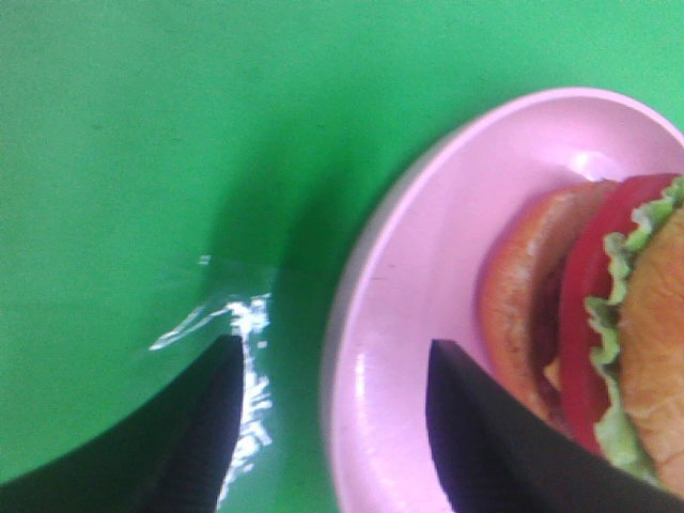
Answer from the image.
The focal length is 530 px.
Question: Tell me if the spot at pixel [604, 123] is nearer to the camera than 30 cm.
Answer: yes

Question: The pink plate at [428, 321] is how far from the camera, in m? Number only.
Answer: 0.197

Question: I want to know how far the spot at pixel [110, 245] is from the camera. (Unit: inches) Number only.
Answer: 6.1

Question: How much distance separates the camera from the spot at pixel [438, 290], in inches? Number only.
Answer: 7.8

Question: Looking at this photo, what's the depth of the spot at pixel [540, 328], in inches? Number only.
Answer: 7.4

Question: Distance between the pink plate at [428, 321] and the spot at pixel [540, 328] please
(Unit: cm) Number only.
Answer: 3.9

